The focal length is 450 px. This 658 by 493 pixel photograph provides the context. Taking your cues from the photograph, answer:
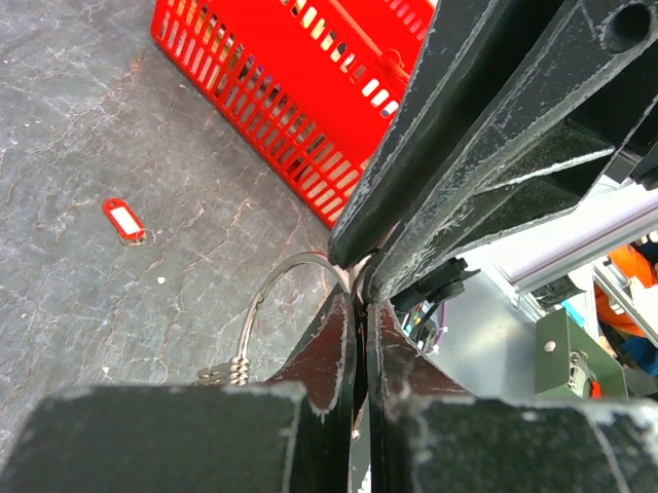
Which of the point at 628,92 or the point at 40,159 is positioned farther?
the point at 40,159

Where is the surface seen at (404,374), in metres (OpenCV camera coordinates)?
(0.014, 0.023, 0.080)

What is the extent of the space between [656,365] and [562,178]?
5.198 ft

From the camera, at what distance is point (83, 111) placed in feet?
1.612

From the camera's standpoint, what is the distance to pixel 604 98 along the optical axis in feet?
0.368

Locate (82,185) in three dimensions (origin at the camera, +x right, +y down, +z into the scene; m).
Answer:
(-0.236, -0.059, 0.449)

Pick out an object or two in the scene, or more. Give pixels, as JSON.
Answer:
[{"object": "thin silver keyring", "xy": [261, 304]}]

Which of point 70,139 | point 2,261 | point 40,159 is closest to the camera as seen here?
point 2,261

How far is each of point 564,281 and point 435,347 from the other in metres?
0.381

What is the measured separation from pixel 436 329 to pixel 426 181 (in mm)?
564

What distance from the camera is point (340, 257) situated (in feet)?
0.382

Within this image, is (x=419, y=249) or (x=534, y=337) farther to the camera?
(x=534, y=337)

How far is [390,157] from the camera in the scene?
107 millimetres

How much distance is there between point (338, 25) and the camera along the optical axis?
0.446 m

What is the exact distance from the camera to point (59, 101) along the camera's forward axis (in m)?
0.479

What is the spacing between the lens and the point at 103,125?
0.496 meters

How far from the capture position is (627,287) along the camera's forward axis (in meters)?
1.276

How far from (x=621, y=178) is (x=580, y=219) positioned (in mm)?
711
